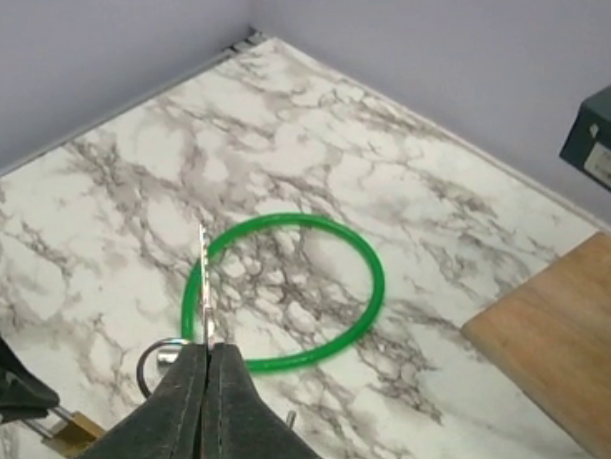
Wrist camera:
The real-world distance between the spot at x=473, y=421 and the spot at x=243, y=163 is approximately 39.7 cm.
From where the picture was taken, the spot at x=402, y=343 is about 64.1 cm away.
In this image, the depth of the spot at x=330, y=325 is roughly 64.9 cm.
The distance between the lens and the spot at x=546, y=325 is 65.5 cm.
The spot at x=402, y=343 and the spot at x=360, y=296 sit about 6.6 cm from each other.
Relative to the spot at x=473, y=421, the spot at x=243, y=163 is further back by 21.0 cm.
From the viewpoint of this photo, the spot at x=90, y=260 is 67.8 cm away.
Looking through the camera, the spot at x=360, y=296 is about 67.5 cm away.
